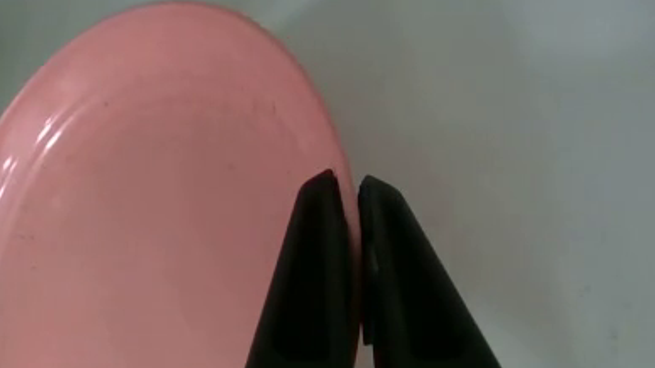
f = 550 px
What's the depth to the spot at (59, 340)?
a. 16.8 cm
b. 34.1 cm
a.
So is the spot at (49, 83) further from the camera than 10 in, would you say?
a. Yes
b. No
b.
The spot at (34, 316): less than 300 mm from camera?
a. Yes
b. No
a.
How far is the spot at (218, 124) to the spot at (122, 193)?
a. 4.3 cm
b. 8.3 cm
a.
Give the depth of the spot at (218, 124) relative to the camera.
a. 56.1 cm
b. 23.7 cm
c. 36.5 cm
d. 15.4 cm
d.
